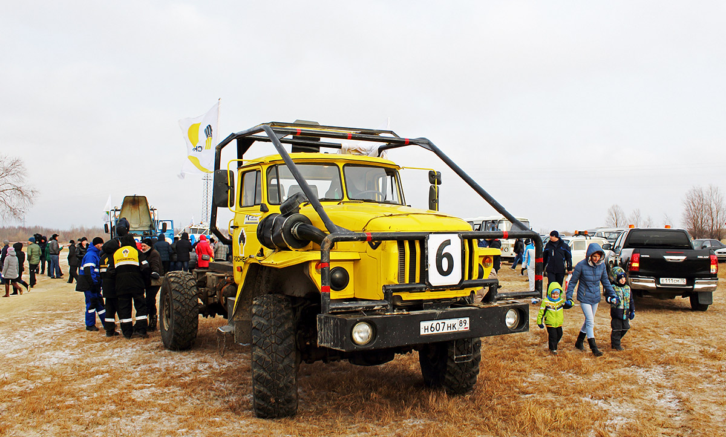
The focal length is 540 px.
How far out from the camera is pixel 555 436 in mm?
4285

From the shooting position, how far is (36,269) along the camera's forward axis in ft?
61.0

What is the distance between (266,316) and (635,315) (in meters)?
8.55

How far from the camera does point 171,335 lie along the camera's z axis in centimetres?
750

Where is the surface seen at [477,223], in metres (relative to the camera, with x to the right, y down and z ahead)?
(6.39, 0.25, 30.02)

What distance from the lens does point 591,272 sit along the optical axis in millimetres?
7398

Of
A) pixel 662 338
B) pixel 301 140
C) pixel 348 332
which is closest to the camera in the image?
pixel 348 332

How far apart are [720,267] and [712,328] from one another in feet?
62.3

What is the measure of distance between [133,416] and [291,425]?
59.4 inches

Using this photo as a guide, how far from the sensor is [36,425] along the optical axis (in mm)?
4641

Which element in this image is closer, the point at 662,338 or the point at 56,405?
the point at 56,405

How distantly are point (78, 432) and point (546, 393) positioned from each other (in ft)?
14.2

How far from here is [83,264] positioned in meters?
9.09

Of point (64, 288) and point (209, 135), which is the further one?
point (64, 288)

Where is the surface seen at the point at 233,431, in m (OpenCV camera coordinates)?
(-1.07, 1.76, 4.45)

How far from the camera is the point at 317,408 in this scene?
5.07 metres

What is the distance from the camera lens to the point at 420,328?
4.25 meters

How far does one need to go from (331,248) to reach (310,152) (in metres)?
2.98

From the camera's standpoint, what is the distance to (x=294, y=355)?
4.67 meters

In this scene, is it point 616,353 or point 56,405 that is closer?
point 56,405

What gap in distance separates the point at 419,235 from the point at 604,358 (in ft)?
13.3

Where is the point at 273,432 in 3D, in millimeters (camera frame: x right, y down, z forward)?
(-727, 1743, 4391)

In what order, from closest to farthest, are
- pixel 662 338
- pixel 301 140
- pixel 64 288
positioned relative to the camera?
pixel 301 140
pixel 662 338
pixel 64 288
